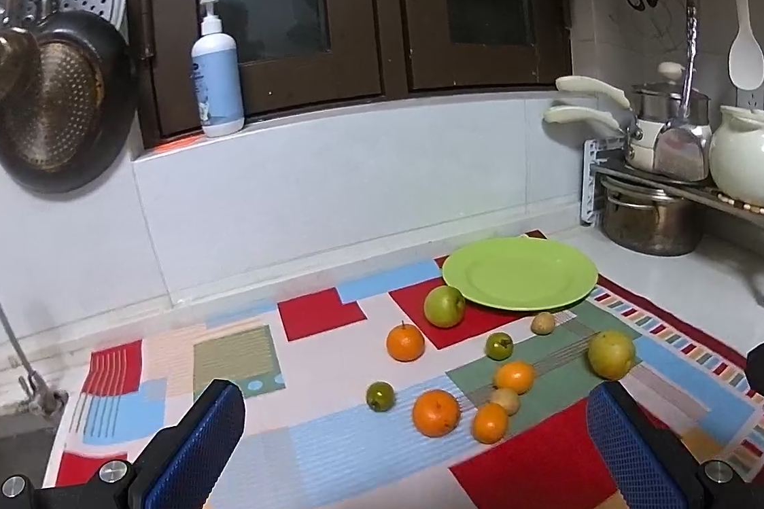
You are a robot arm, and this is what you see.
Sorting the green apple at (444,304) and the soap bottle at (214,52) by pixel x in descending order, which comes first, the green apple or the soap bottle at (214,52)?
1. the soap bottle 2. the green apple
2
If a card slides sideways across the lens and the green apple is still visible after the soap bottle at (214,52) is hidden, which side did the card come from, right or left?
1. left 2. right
1
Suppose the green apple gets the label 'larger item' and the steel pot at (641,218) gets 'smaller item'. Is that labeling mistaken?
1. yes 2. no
1
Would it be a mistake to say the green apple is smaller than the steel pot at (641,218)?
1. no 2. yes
1
